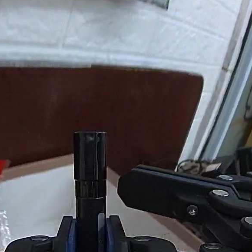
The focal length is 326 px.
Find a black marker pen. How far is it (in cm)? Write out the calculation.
Location: (89, 182)
Edge pixels: (76, 222), (104, 222)
Span in the image = 104 - 76 = 28 px
Actual span: about 1.1 cm
Distance = focal length * actual span / span in the image = 326 * 1.1 / 28 = 12.8 cm
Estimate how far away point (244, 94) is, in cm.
101.2
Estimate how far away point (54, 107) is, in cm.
37.1
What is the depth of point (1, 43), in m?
0.311
